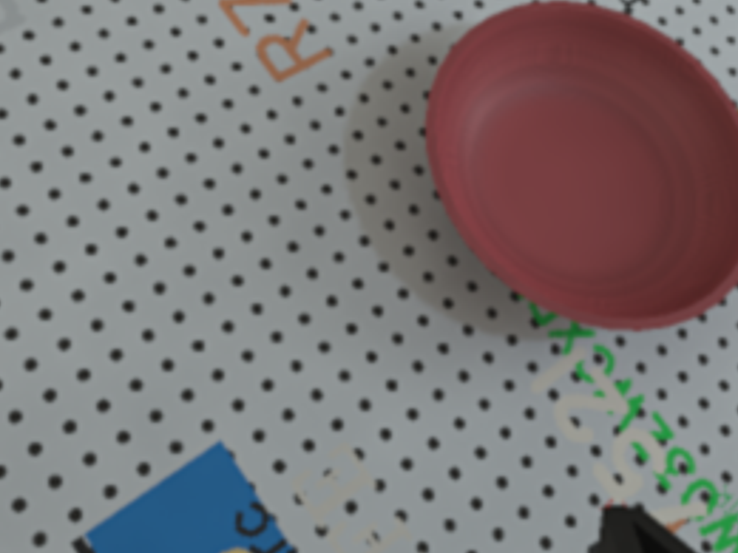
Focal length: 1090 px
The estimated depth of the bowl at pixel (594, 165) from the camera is 0.31 m.
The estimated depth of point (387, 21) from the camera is 0.32 m.
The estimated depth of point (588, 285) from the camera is 0.30 m.
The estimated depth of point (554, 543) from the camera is 0.28 m.
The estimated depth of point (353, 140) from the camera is 0.30 m.
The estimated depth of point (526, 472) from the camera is 0.28 m.
